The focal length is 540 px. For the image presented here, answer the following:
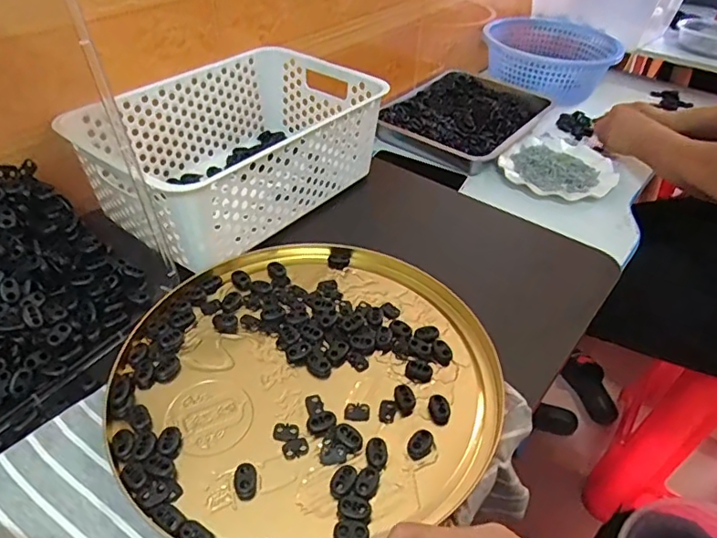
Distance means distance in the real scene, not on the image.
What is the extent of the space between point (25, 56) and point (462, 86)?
818 mm

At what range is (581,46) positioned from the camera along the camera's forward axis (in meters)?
1.22

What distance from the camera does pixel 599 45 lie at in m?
1.22

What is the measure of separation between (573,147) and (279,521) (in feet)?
2.76

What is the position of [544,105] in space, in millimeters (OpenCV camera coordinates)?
(358, -316, 1037)

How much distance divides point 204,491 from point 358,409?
0.395ft

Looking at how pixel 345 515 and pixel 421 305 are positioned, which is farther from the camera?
pixel 421 305

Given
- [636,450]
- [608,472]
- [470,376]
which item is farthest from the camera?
[608,472]

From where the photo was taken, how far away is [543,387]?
0.56 meters

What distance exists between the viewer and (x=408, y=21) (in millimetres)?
1055

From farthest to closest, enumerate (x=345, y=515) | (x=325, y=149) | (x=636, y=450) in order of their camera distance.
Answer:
(x=636, y=450) > (x=325, y=149) > (x=345, y=515)

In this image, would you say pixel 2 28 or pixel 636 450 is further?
pixel 636 450

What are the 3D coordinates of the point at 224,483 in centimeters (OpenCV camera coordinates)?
(-9.0, 14.4, 36.2)

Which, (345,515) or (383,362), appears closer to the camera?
(345,515)

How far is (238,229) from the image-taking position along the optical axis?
0.52m

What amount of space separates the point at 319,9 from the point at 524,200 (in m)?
0.42

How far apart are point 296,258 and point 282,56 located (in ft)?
1.02

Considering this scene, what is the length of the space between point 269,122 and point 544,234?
40.0 centimetres

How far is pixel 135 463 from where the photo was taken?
36.6 cm

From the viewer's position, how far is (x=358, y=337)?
0.45m

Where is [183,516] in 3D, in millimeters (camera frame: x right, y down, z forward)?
(-112, 158, 344)

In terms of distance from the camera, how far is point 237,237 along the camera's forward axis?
20.57 inches

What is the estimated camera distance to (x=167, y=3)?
0.58 meters
